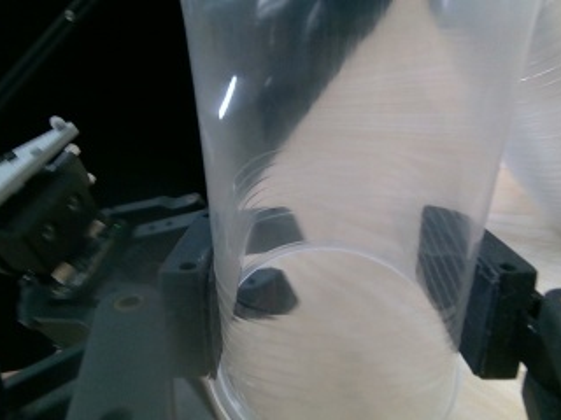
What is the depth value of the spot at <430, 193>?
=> About 62 mm.
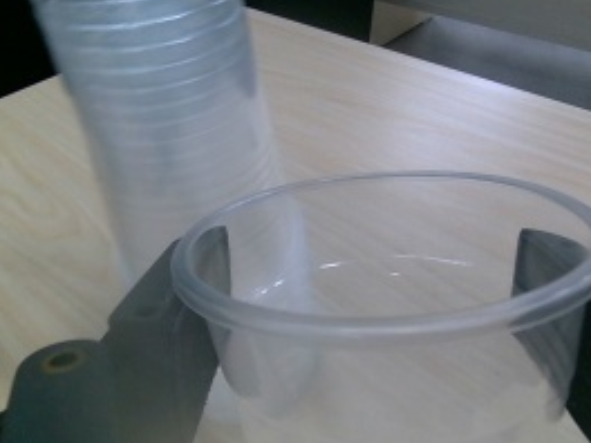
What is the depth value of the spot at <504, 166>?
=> About 343 mm.
